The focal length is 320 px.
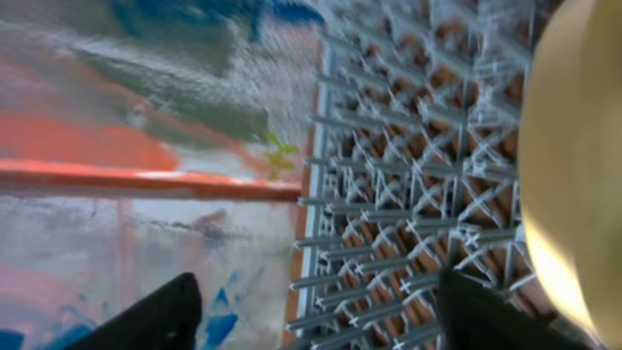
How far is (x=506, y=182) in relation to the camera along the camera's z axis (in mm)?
285

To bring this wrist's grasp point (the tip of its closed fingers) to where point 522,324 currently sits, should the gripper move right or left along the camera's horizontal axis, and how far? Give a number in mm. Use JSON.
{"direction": "right", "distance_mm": 42}

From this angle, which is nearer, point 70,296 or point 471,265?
point 471,265

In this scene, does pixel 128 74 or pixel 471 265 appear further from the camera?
pixel 128 74

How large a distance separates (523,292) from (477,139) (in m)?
0.14

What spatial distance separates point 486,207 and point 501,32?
0.17m

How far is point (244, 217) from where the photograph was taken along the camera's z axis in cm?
50.5

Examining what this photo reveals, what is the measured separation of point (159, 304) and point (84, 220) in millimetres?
383

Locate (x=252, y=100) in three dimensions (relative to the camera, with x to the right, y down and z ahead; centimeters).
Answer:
(-9.4, -11.5, 48.4)

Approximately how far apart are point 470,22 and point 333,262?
13.06 inches

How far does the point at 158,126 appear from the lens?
0.41 metres

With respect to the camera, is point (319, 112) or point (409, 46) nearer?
point (409, 46)

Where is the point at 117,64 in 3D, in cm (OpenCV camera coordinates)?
(-23.3, -13.1, 37.1)

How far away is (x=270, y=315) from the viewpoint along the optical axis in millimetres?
557

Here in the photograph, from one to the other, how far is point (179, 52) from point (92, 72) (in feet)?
0.34

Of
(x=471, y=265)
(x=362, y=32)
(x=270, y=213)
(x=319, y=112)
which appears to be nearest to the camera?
(x=471, y=265)

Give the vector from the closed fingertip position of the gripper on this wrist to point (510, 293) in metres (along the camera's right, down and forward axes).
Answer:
(0.174, 0.070, 0.180)

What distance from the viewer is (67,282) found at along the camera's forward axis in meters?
0.37

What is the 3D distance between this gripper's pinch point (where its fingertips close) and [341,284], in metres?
0.35

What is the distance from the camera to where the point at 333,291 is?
1.418 ft

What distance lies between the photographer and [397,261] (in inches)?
14.11

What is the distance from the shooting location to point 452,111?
0.32m

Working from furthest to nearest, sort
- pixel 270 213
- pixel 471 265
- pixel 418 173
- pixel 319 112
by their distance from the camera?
pixel 270 213 → pixel 319 112 → pixel 418 173 → pixel 471 265

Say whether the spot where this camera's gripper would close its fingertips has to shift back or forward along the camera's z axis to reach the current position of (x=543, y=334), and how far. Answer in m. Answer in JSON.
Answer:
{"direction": "back", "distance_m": 0.038}

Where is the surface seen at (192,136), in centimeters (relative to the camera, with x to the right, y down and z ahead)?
(-16.8, -5.4, 43.8)

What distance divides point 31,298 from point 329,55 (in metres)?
0.48

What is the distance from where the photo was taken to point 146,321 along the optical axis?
0.219 ft
